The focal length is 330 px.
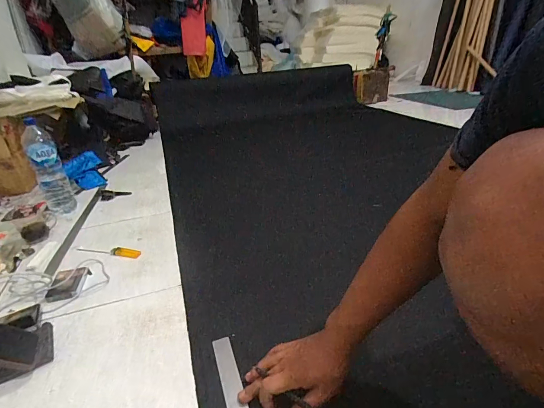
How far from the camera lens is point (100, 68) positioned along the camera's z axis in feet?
7.040

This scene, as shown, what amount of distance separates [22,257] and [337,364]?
84.6 cm

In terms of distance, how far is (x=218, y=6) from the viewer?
94.90 inches

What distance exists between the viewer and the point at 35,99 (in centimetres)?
138.6

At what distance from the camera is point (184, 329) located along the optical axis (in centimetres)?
60.3

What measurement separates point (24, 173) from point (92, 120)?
0.574m

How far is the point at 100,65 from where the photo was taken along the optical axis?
2163 mm

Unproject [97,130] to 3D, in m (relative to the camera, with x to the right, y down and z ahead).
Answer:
(-0.936, -0.395, 1.743)

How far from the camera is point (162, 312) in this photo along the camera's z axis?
0.649 metres

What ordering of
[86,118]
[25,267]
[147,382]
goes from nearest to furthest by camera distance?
[147,382]
[25,267]
[86,118]

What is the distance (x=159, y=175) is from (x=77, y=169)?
0.396m

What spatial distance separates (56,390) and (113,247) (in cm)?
40.9

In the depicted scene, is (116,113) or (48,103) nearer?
(48,103)

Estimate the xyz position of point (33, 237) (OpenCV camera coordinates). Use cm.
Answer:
(-67.5, 9.4, 92.0)

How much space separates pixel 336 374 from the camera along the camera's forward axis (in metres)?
0.442

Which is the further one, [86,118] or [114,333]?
[86,118]

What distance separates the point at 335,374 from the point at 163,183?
97.2cm

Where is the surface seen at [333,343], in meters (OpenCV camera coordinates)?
(0.085, 0.194, 0.451)

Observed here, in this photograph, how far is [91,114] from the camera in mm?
1719

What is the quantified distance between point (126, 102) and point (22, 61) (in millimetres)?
546

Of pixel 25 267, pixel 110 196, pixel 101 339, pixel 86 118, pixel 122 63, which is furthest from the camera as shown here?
pixel 122 63

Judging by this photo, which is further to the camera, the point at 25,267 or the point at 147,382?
the point at 25,267

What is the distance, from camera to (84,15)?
2.292 meters
